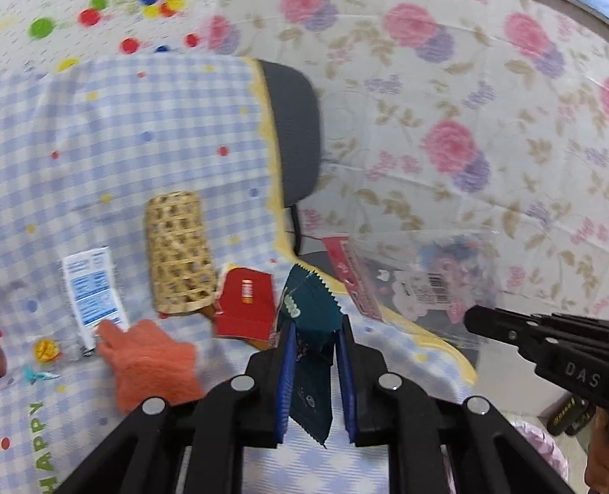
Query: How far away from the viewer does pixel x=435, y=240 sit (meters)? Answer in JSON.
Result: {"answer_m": 0.167}
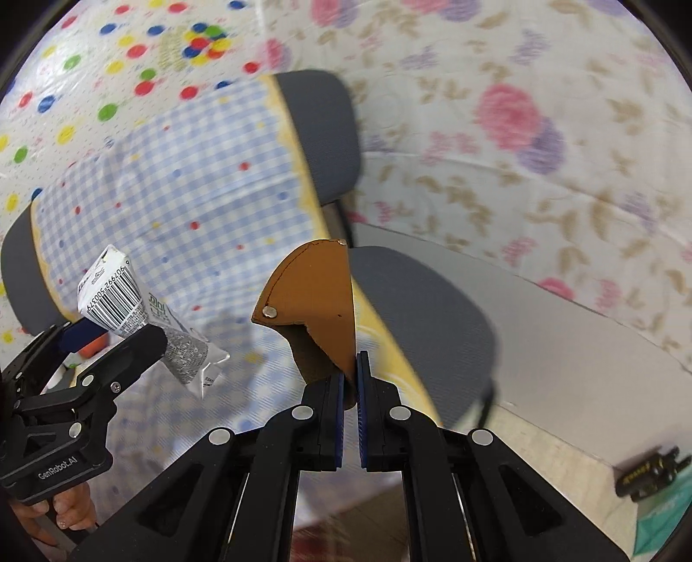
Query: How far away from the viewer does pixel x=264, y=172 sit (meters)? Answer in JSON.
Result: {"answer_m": 0.396}
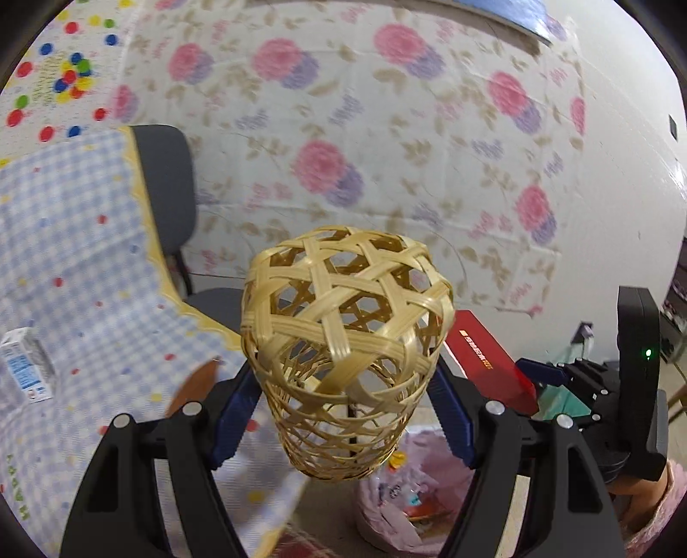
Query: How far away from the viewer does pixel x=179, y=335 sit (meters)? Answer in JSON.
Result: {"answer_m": 0.348}
